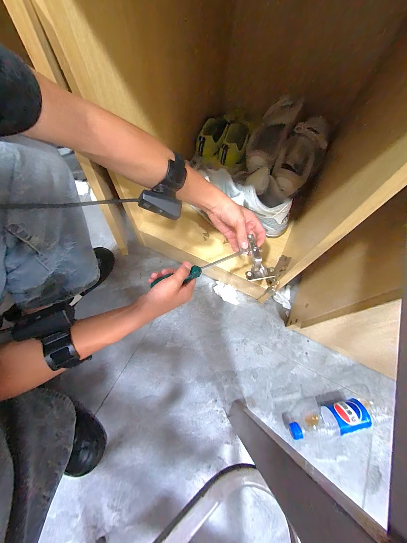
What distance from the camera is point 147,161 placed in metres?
0.300

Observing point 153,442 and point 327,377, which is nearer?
point 153,442

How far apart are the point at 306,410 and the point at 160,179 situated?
23.60 inches

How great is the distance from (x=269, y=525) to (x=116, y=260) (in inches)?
28.05

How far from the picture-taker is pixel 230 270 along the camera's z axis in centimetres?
51.8

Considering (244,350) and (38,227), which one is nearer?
(38,227)

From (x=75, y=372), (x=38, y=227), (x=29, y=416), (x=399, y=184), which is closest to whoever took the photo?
(x=399, y=184)

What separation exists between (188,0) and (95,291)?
1.972 ft

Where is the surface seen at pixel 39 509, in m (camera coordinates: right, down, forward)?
(-0.189, 0.274, 0.231)

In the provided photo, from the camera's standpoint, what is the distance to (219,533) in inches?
15.49

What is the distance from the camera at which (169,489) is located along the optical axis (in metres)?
0.413

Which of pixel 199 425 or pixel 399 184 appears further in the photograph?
pixel 199 425

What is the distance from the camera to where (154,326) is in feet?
1.792

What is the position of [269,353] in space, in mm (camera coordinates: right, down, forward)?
(176, 220, 534)

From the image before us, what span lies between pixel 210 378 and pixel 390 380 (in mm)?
465

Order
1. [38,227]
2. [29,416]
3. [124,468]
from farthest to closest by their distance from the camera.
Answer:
[124,468]
[29,416]
[38,227]

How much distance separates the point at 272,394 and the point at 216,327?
209 millimetres

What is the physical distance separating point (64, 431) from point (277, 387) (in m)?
0.453

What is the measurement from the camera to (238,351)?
1.753 ft

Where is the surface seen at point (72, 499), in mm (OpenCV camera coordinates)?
(-259, 452, 398)

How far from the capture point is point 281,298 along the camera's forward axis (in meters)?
0.569

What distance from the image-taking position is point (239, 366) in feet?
1.702

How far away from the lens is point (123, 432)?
45.0 centimetres
